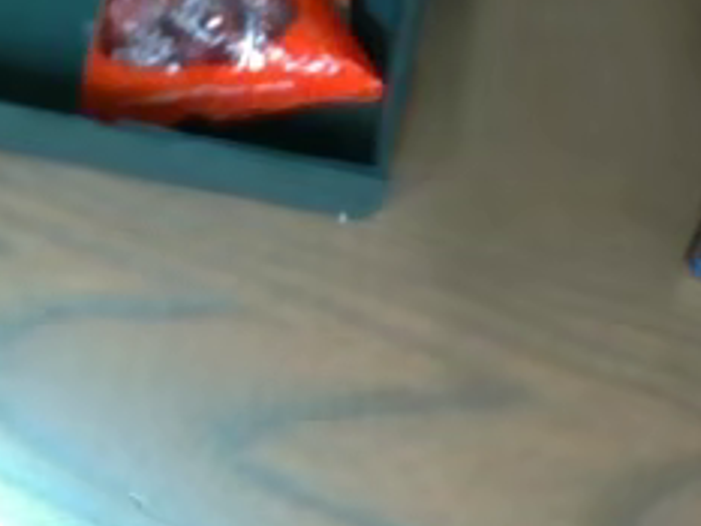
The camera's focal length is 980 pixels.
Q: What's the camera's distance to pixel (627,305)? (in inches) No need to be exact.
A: 14
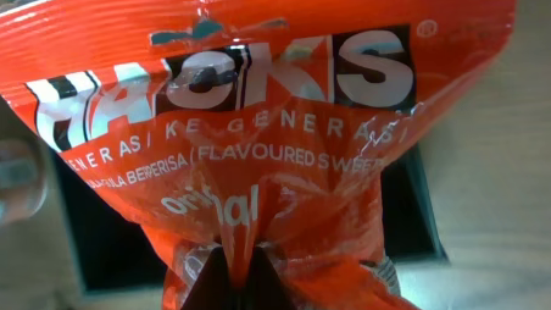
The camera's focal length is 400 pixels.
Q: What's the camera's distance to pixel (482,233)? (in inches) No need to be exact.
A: 10
